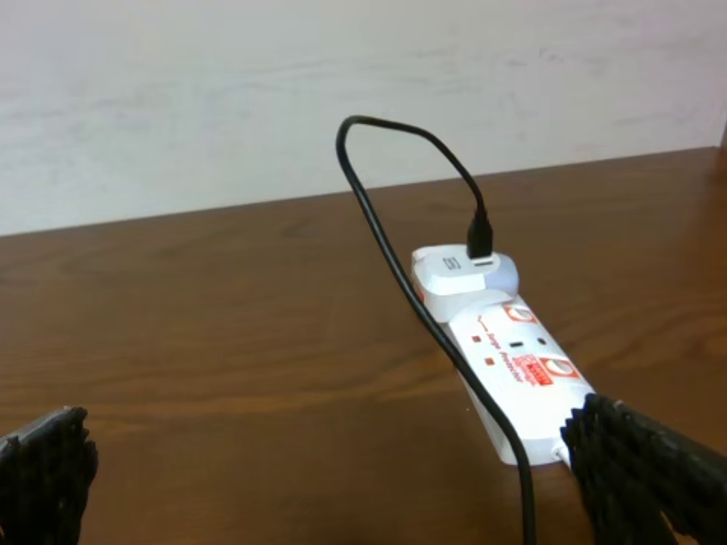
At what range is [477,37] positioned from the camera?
1.821 ft

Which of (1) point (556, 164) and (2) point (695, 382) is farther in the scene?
(1) point (556, 164)

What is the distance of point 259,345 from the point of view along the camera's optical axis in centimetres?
37.5

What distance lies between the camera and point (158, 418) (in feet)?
1.044

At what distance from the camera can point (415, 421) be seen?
308mm

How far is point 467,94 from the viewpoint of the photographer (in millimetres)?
586

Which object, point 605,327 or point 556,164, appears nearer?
point 605,327

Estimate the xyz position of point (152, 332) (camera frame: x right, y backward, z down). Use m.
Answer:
(-0.178, -0.397, 0.050)

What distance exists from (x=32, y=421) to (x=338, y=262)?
0.922ft

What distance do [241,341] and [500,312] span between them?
19.5cm

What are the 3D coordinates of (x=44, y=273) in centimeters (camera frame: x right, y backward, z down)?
(-34.2, -49.5, 0.1)

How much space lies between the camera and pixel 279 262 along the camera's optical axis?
0.482 metres

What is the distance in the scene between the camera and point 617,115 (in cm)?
63.0

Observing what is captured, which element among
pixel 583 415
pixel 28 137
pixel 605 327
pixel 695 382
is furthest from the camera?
pixel 28 137

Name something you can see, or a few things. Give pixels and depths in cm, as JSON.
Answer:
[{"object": "white adapter", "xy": [456, 274], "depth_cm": 36.6}]

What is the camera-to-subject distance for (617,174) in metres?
0.604

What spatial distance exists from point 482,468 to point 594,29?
0.518 m

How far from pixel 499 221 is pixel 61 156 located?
0.501m
